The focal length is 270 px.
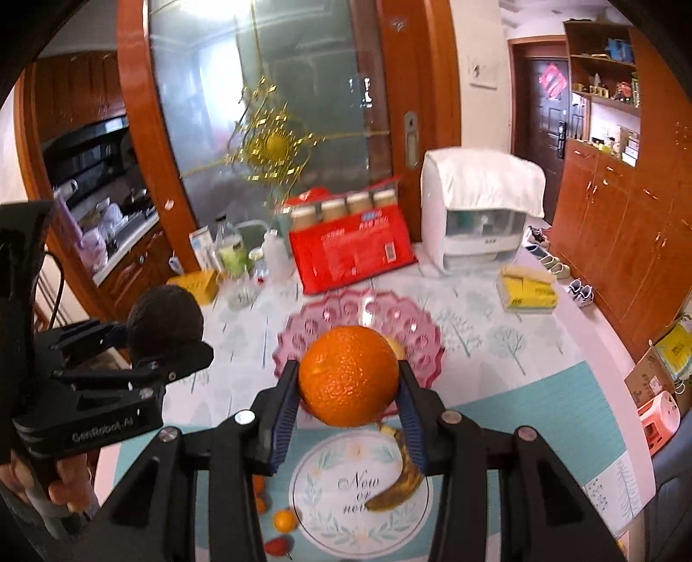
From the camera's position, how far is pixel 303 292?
2.093 ft

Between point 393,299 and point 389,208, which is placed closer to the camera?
point 393,299

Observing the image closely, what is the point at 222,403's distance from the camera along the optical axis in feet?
1.40

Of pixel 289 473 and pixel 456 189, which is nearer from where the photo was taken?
pixel 289 473

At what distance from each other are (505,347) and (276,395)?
19.59 inches

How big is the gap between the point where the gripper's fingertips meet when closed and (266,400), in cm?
5.3

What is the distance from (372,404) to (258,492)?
342 mm

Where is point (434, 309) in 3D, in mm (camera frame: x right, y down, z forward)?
(190, 27, 549)

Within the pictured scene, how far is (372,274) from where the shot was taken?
24.73 inches

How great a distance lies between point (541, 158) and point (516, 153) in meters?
0.38

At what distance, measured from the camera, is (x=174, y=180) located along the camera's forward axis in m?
0.59

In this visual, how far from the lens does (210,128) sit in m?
0.53

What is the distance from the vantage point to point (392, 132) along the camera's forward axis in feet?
1.88

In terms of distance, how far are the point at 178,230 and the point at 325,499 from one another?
0.81 meters

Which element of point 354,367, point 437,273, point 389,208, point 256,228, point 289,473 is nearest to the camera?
point 354,367

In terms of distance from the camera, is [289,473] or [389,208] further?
[389,208]

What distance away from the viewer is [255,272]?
2.383 feet

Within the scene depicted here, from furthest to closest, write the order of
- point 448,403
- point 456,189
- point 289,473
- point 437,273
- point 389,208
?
point 437,273 → point 389,208 → point 456,189 → point 448,403 → point 289,473

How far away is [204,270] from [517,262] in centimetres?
90.8

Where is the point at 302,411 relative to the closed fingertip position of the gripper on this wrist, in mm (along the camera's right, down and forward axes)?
(-75, 154, 280)

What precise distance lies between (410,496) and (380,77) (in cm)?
84.0

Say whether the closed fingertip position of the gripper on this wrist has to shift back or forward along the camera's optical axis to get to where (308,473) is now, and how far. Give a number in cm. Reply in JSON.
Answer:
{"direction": "forward", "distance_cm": 19.8}

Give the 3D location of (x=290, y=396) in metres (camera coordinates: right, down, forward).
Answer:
(-0.021, 0.036, 0.090)

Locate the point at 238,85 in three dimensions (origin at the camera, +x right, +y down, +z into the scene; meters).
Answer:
(-0.278, -0.542, 0.469)

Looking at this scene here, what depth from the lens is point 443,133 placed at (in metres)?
0.55

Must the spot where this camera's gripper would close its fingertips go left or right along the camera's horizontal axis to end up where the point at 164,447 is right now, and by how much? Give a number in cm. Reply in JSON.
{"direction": "left", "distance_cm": 5.3}

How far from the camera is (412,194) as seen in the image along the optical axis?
68.1cm
